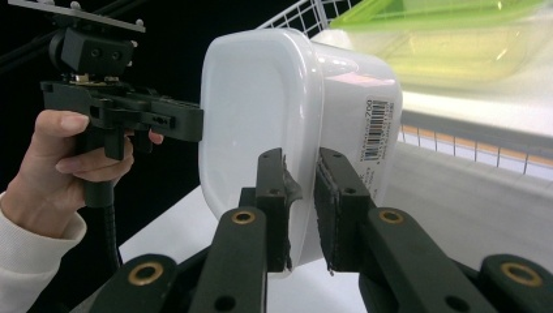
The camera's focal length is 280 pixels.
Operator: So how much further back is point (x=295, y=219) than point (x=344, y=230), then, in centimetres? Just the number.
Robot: 3.2
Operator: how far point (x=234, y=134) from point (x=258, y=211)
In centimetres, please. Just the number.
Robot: 10.8
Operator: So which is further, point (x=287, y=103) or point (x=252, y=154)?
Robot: point (x=252, y=154)
